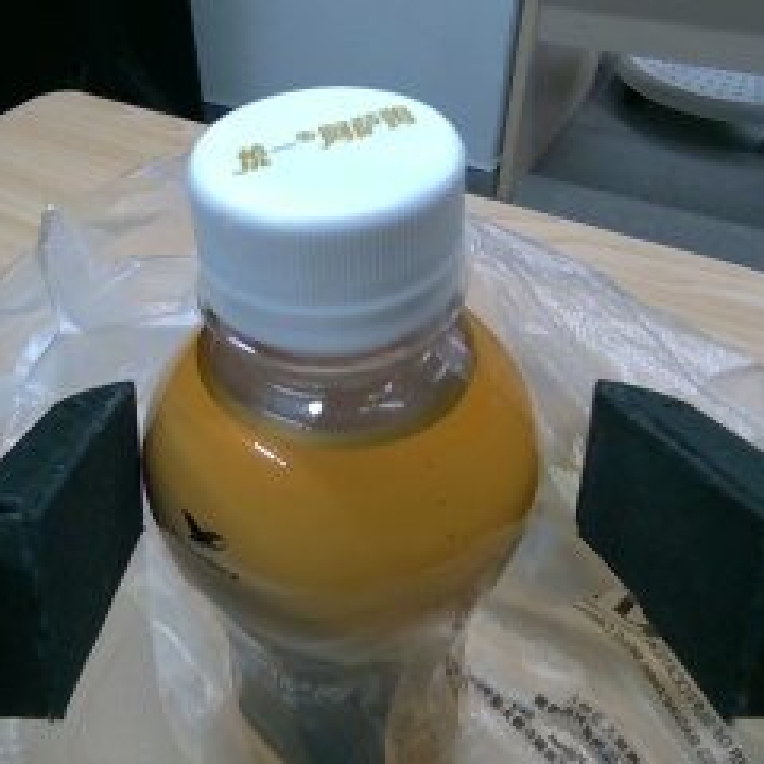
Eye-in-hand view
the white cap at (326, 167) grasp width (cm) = 2.7
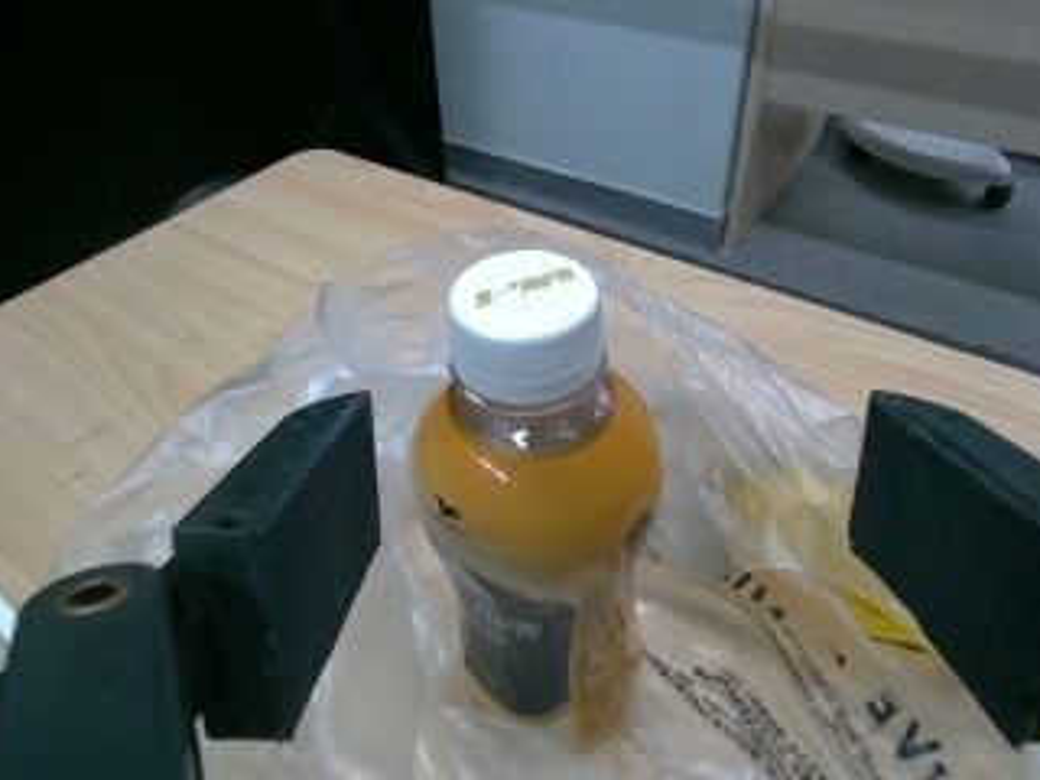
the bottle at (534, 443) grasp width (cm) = 5.2
